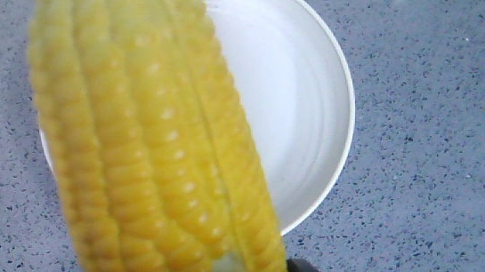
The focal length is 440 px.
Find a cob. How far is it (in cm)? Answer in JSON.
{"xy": [167, 208], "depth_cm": 8.3}
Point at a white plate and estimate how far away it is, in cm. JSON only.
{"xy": [282, 52], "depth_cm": 29.7}
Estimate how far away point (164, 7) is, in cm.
8.5
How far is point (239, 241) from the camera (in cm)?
8.9
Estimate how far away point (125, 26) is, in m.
0.081
